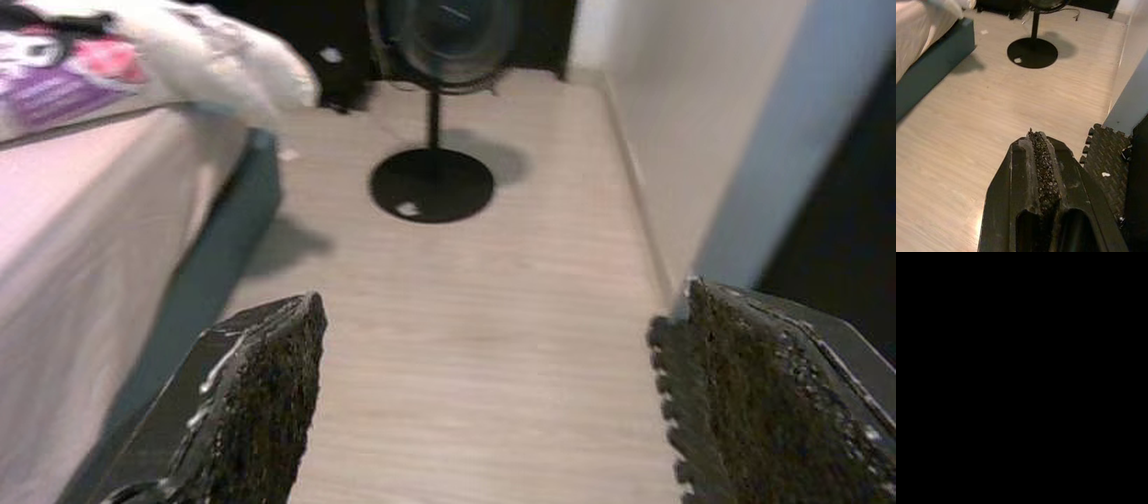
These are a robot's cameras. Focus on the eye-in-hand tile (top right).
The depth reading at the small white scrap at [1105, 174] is 33 inches.
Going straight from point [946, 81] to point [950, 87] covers 2 inches.
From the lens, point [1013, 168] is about 3 inches away.
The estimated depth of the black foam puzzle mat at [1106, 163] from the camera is 34 inches.
